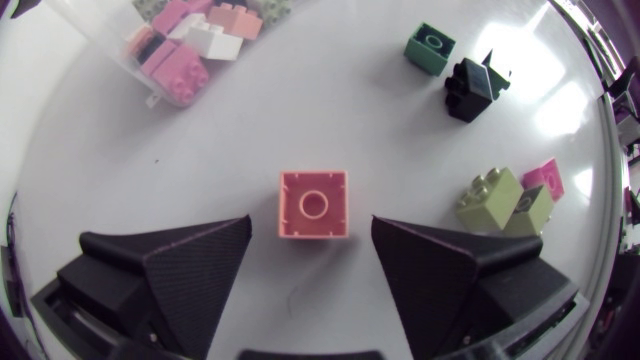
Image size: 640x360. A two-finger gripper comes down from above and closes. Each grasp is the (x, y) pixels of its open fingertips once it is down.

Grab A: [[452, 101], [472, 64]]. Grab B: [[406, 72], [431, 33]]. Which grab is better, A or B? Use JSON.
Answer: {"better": "B", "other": "misses"}

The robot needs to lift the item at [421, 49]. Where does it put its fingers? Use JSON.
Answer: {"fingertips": [[403, 34], [456, 64]]}

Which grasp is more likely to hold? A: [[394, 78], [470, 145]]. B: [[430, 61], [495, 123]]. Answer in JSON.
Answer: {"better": "B", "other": "slips"}

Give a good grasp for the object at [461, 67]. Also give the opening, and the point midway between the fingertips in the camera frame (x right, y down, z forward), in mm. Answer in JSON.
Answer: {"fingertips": [[419, 82], [495, 108]], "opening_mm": 68, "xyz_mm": [107, -48, 130]}

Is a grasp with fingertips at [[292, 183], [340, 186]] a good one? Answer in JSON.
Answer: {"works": false, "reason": "too_narrow"}

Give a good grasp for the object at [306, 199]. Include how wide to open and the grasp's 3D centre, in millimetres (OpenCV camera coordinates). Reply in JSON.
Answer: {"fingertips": [[265, 206], [366, 207]], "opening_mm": 54, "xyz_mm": [2, 24, 117]}

